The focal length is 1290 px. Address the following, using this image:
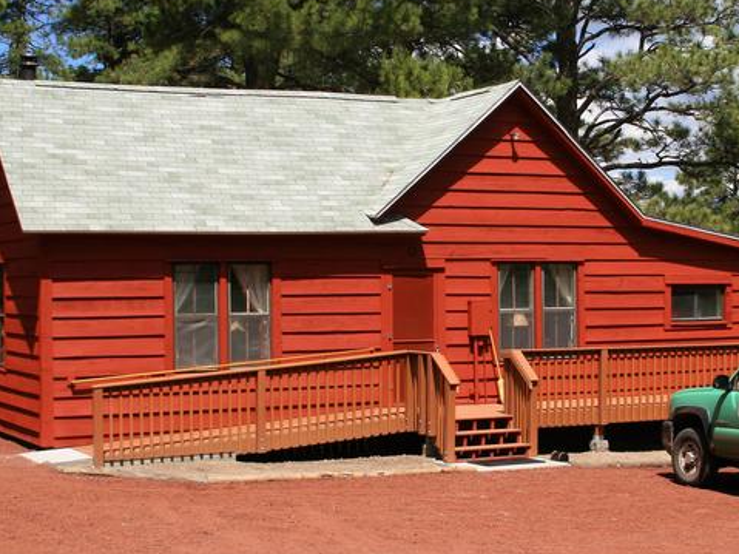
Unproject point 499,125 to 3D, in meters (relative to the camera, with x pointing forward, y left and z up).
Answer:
(21.34, -2.14, 2.50)

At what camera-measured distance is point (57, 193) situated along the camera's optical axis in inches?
736

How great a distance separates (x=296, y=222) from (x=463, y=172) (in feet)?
10.3

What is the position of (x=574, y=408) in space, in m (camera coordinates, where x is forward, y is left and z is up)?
(19.78, -3.16, -2.02)

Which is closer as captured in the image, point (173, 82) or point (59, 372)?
point (59, 372)

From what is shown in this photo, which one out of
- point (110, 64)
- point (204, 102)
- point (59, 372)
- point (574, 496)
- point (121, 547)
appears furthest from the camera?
point (110, 64)

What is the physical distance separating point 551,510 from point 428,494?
163cm

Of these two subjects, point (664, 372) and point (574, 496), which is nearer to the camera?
point (574, 496)

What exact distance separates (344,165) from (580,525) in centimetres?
965

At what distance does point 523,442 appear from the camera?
1895 cm

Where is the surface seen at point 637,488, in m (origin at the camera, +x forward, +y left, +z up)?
(15.95, -3.33, -2.63)

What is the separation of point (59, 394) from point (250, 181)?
174 inches

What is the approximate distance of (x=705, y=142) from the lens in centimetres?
3902

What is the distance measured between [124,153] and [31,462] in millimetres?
5283

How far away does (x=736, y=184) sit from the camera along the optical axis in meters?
47.2

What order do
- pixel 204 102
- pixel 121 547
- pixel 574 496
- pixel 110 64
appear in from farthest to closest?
1. pixel 110 64
2. pixel 204 102
3. pixel 574 496
4. pixel 121 547

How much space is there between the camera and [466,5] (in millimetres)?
34831

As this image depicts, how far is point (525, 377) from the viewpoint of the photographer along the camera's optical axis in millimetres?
18755

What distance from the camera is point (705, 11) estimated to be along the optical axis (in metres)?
38.2

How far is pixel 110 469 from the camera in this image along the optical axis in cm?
1611

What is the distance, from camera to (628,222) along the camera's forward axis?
22.3 metres

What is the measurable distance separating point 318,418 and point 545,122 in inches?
267

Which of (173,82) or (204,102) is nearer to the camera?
(204,102)
